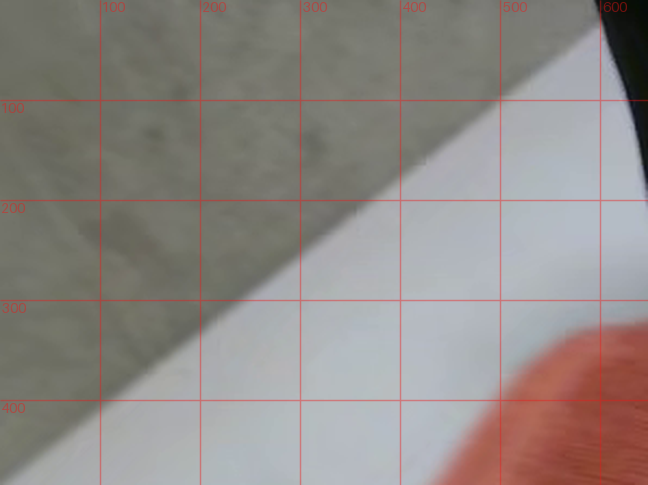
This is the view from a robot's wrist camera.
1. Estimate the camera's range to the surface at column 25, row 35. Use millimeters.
Approx. 607 millimetres.
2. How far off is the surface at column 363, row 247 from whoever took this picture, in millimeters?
Approx. 647 millimetres.
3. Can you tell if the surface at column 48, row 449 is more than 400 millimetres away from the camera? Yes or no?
Yes.
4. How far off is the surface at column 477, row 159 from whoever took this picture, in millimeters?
Approx. 685 millimetres.
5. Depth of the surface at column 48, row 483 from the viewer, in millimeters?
Approx. 562 millimetres.
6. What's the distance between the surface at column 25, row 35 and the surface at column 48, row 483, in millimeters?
Approx. 321 millimetres.
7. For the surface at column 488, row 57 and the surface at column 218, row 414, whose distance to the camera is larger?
The surface at column 488, row 57.
